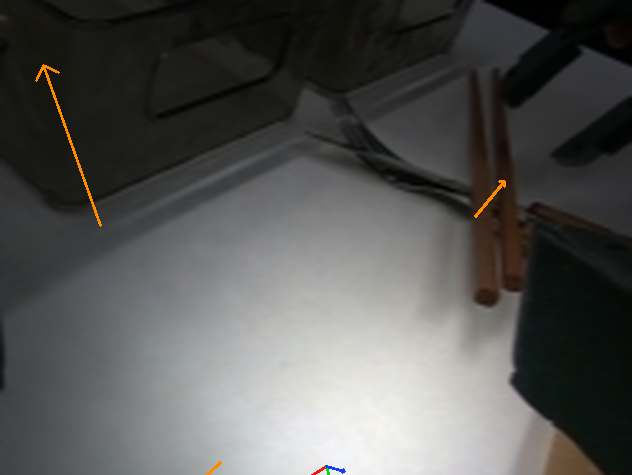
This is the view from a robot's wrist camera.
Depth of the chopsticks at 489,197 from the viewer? From the lens, the chopsticks at 489,197 is about 323 millimeters away.
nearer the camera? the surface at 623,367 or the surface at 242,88 Depth-wise, of the surface at 623,367 and the surface at 242,88, the nearer is the surface at 623,367.
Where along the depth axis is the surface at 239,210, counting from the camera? Measured from the camera, the surface at 239,210 is 284 millimeters away.
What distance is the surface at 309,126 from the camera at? The camera sees the surface at 309,126 at a depth of 354 millimeters.
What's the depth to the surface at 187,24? The surface at 187,24 sits 238 millimeters from the camera.
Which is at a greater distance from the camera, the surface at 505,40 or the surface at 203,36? In this photo, of the surface at 505,40 and the surface at 203,36, the more distant one is the surface at 505,40.
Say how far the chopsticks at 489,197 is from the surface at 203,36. Straight-line distance, the chopsticks at 489,197 to the surface at 203,36: 148 millimeters.
